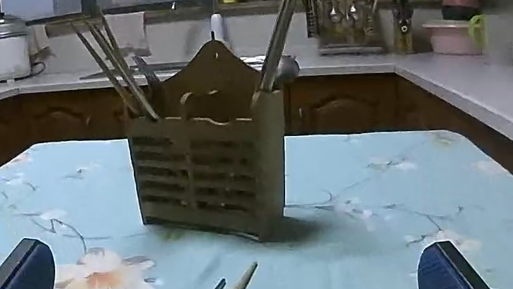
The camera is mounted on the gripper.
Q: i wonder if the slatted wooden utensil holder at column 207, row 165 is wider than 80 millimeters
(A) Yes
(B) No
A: A
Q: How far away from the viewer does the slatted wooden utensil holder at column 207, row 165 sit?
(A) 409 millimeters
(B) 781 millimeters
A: A
